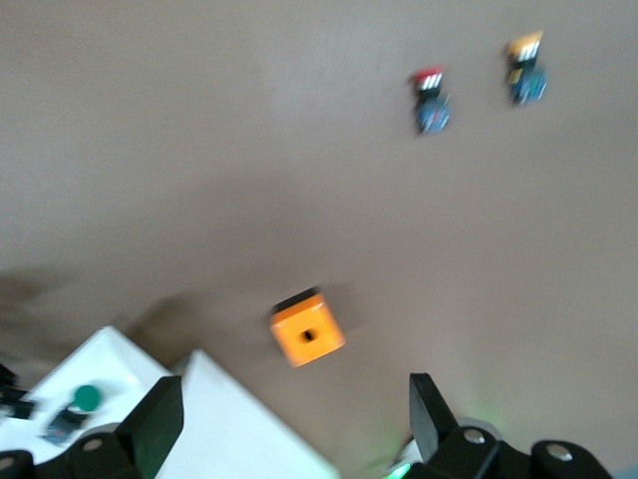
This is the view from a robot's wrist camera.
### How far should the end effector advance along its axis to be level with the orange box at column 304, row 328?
The orange box at column 304, row 328: 36.7 centimetres.

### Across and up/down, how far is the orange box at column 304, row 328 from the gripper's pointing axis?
You'd move 0.9 centimetres left and 10.6 centimetres down.

